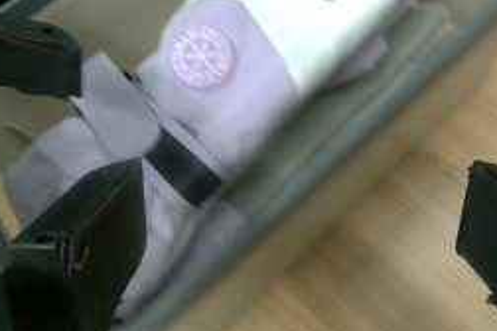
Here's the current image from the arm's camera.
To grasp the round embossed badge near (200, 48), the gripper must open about 29 mm.
